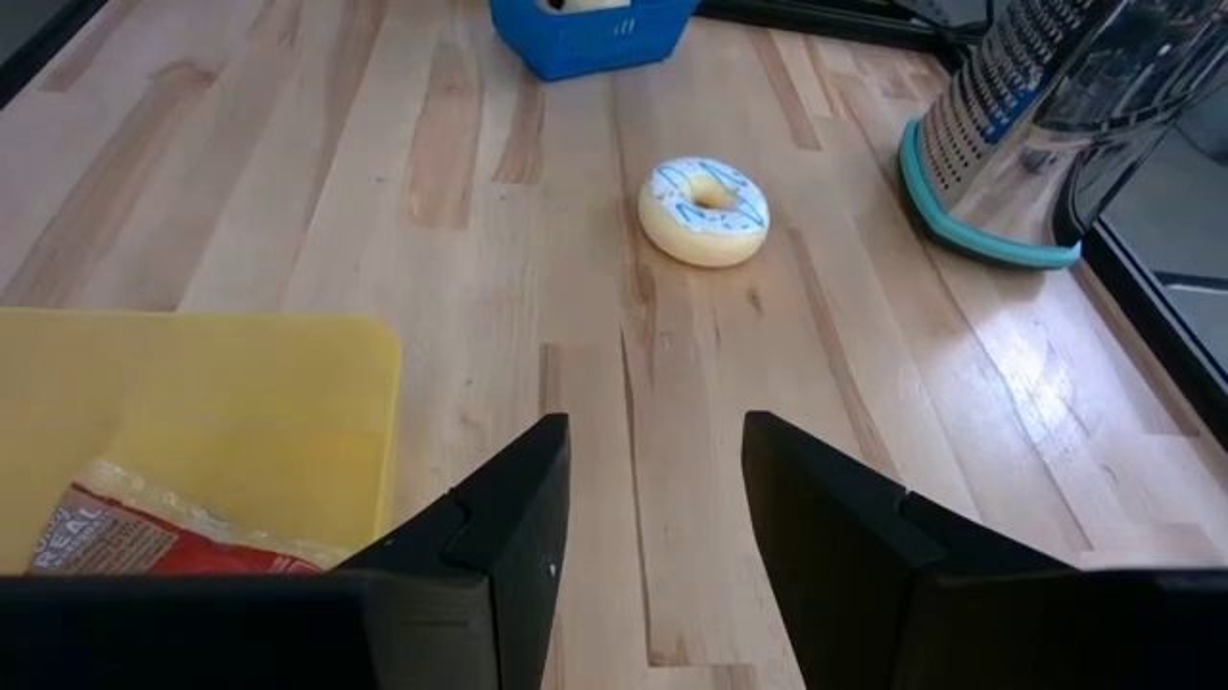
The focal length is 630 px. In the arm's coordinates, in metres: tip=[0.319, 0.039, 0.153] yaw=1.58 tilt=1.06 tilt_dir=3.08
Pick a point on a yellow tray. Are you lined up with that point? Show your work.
Yellow tray: at (213, 411)
Where the gripper would land if it went straight down: (585, 668)
Offset right in the picture ~ -0.162 m
Offset up in the picture ~ 0.089 m
Picture right, in the arm's axes = (cos(yaw), sin(yaw)) = (cos(1.58), sin(1.58)) = (-0.009, 1.000)
Picture up, in the arm's axes = (-sin(yaw), cos(yaw)) = (-1.000, -0.009)
Move = offset right * picture right + offset up * picture up = -0.162 * (-0.009, 1.000) + 0.089 * (-1.000, -0.009) = (-0.088, -0.163) m
New position = tip + move = (0.319, 0.039) + (-0.088, -0.163) = (0.231, -0.124) m
Length of the move = sqrt((-0.088)**2 + (-0.163)**2) = 0.185 m
Lined up (within 0.02 m)? 0.185 >= 0.02, so no
